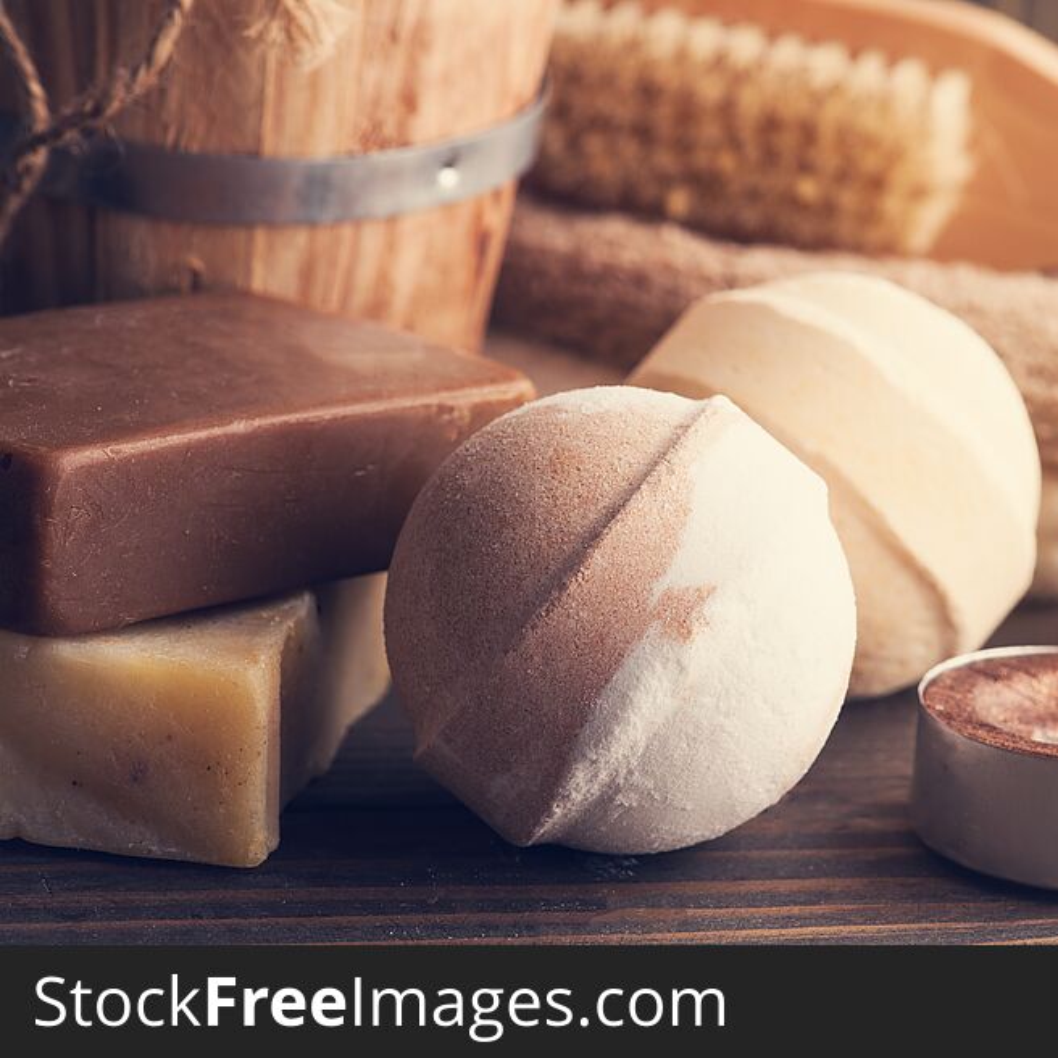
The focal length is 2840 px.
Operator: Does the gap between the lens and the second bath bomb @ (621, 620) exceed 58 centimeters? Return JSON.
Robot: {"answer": false}
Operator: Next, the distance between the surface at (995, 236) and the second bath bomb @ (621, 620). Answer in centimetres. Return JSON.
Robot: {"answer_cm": 18.1}
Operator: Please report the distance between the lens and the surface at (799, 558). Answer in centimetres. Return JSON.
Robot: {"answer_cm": 32.2}
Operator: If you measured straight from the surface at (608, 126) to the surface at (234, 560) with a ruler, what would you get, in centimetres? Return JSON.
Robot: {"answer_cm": 15.4}
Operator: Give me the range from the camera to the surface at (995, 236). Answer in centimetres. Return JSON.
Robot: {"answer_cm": 47.3}
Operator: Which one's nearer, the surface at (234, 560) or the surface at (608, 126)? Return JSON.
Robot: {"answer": "surface at (234, 560)"}
